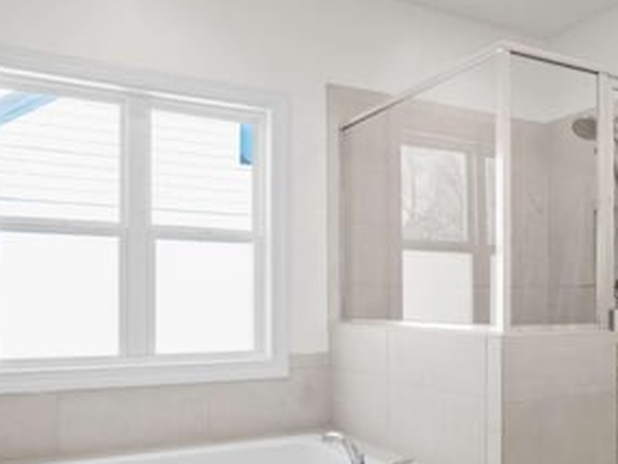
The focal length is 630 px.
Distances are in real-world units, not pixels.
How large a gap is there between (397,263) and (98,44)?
152 centimetres

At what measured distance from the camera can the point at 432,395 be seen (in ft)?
7.63

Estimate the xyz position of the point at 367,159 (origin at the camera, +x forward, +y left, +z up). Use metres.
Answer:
(3.00, -0.28, 0.33)

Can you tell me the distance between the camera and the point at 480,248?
2258 mm

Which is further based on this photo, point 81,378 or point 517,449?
point 81,378

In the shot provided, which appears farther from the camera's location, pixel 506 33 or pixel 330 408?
pixel 506 33

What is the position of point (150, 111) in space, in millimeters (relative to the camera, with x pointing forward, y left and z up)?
(2875, 673, 504)

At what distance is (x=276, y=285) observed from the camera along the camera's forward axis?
2.97 metres

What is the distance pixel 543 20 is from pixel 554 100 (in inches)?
61.1

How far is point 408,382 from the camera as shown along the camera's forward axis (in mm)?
2470

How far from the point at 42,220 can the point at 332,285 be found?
1.30 m

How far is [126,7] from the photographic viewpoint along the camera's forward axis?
2821mm

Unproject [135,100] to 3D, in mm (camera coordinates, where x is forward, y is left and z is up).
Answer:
(2853, 730, 544)

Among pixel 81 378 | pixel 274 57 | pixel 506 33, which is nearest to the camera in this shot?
pixel 81 378

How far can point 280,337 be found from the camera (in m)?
2.94

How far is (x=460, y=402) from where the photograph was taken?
2188mm

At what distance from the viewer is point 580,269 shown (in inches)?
89.3

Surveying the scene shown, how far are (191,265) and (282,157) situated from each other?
25.8 inches

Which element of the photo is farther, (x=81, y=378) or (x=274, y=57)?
(x=274, y=57)

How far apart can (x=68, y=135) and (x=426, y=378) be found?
1.76 m

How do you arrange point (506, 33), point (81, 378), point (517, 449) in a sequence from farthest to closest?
point (506, 33), point (81, 378), point (517, 449)

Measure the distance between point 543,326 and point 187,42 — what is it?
1923 mm

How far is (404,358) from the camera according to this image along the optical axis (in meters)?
2.51
